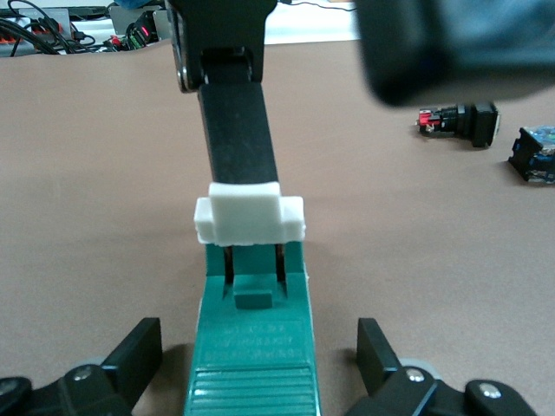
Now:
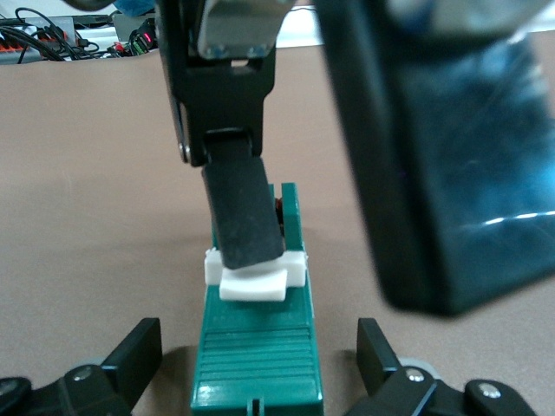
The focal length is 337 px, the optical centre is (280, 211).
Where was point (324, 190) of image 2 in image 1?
[326, 197]
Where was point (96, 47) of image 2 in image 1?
[92, 40]
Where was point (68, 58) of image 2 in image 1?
[63, 51]
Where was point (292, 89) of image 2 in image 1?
[293, 88]
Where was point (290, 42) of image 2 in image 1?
[291, 37]
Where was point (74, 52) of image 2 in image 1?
[69, 45]
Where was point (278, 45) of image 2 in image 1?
[279, 41]
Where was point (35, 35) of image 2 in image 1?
[28, 28]
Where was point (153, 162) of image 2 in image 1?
[148, 164]
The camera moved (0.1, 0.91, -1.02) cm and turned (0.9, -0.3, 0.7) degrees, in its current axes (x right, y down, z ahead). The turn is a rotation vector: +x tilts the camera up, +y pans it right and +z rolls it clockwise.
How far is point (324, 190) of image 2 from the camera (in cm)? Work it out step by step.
Same point in image 1: (326, 197)
Lens distortion: small
Without the rotation = (326, 197) rotated by (-0.9, 0.3, -0.7) degrees = (328, 202)
Disparity in y = 202 − 190 = 12 px
Pixels from centre = 202 − 211 = -9 px
Depth = (focal length × move down − pixels from centre × move ahead) / disparity = (337 × 0.91 − (-9) × (-1.02)) / 12 = (306.67 − 9.18) / 12 = 297.49 / 12 = 24.8 cm
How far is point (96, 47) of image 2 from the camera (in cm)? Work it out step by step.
Same point in image 1: (92, 40)
Lens distortion: small
Without the rotation = (92, 40) rotated by (-0.9, 0.3, -0.7) degrees = (94, 49)
Disparity in x = 94 − 96 = -2 px, too small to triangulate
Estimated depth ≈ 70.4 cm
